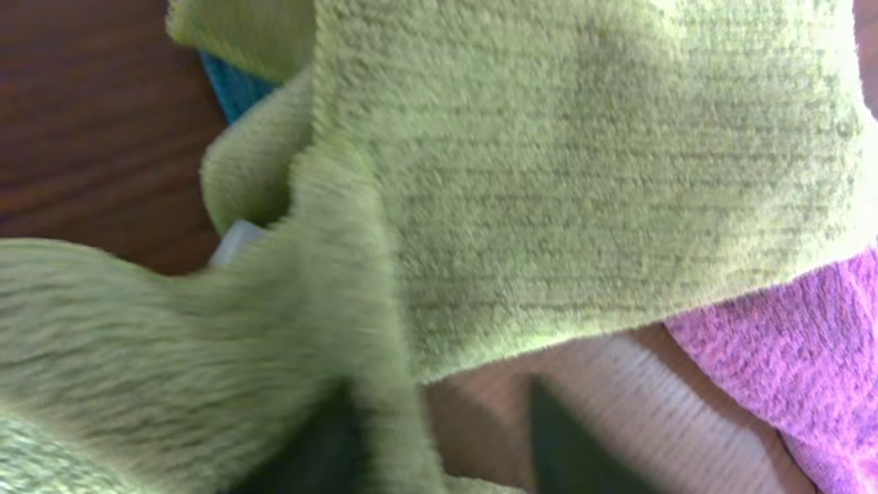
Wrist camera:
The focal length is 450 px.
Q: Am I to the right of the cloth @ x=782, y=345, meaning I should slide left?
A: Nope.
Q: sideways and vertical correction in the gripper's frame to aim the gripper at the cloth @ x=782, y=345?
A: It's 0.141 m right and 0.041 m down.
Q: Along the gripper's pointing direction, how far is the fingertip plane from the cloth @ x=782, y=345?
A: 0.076 m or so.
